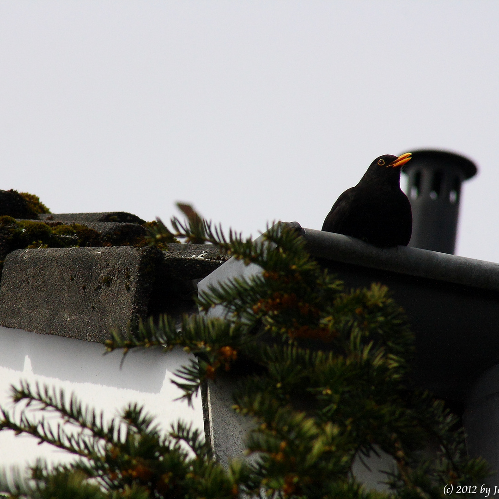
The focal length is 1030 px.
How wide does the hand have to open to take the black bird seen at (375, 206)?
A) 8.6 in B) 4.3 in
B) 4.3 in
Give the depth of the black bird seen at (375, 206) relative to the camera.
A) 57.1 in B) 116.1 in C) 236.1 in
A) 57.1 in
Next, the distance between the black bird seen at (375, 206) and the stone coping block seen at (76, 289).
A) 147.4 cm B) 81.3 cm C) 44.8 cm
C) 44.8 cm
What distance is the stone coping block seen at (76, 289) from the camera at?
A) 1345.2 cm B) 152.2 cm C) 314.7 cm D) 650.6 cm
B) 152.2 cm
